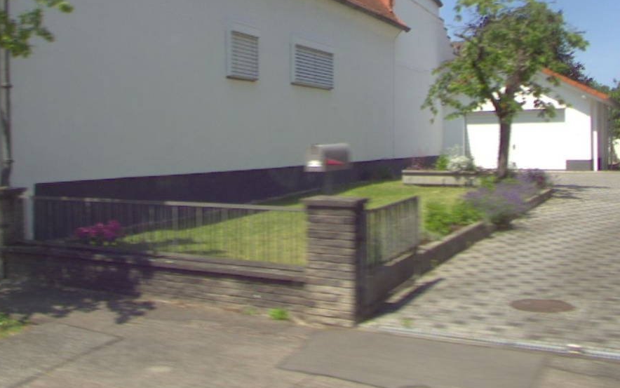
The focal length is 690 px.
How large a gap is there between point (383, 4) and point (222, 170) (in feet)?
34.8

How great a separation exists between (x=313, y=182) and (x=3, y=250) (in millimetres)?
8871

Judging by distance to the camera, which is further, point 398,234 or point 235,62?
point 235,62

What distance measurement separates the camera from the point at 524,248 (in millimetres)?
9459

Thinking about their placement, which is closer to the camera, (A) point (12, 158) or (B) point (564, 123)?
(A) point (12, 158)

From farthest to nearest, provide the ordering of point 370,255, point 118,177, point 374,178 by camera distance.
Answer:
1. point 374,178
2. point 118,177
3. point 370,255

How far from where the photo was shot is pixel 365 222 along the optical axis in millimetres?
5666

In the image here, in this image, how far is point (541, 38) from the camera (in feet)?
44.3

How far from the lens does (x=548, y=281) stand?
7.37m

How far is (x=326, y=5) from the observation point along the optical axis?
51.3ft

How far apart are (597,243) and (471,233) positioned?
1669 mm

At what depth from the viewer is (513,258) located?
28.6 ft

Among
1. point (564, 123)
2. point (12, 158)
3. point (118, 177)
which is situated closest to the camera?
point (12, 158)

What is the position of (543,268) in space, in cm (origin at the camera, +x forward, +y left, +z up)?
(805, -257, -78)

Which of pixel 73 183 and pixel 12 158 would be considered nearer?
pixel 12 158

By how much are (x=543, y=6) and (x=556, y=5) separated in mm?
2726

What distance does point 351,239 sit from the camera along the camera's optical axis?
552 centimetres

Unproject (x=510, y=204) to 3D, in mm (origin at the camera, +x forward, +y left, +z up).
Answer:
(10697, -2960, -136)

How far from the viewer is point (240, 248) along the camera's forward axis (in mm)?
8096

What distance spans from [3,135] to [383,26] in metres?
13.2

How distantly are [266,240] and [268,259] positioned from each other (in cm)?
182

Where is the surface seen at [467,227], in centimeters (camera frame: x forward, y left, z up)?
(993, -216, -44)

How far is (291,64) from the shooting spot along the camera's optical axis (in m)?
14.3
